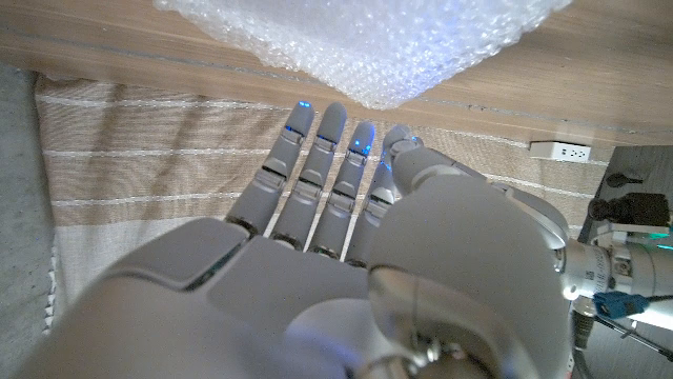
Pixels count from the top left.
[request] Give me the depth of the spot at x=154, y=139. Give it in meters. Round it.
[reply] 0.57
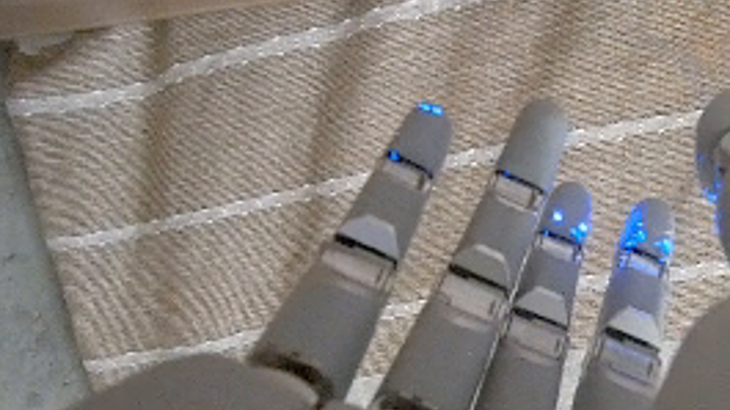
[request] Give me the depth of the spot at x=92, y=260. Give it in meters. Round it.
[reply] 0.66
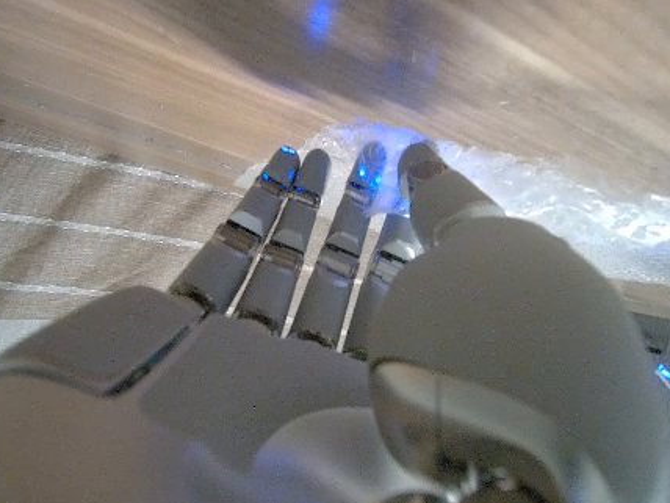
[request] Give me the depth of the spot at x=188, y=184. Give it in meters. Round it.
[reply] 0.66
